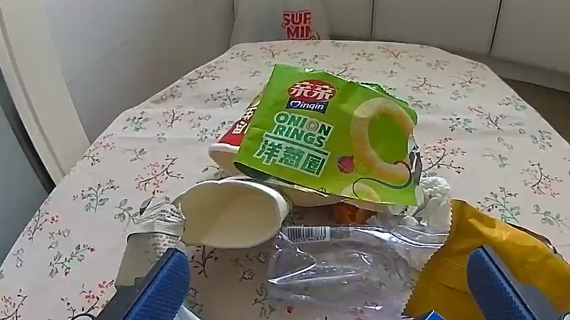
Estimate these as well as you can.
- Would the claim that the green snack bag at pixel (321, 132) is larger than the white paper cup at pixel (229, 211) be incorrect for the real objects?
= no
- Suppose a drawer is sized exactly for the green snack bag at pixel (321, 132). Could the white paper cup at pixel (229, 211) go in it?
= yes
